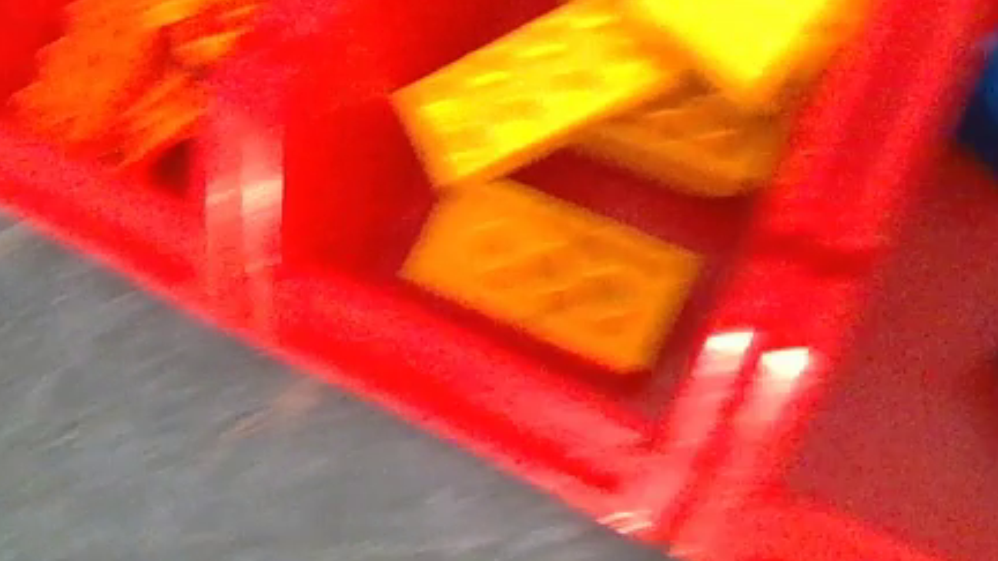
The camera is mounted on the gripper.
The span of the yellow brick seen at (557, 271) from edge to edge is 3.5 cm.
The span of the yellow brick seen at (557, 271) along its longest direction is 6.8 cm.
